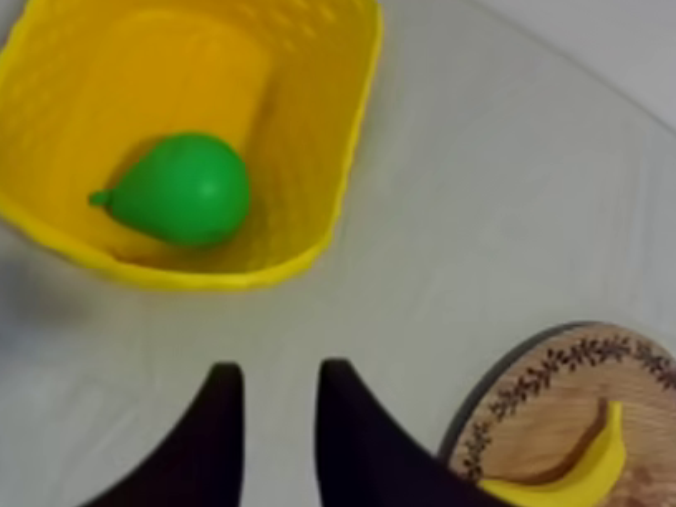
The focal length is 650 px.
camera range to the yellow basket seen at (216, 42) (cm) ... 43.7
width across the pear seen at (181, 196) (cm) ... 7.1
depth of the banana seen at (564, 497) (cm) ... 41.1
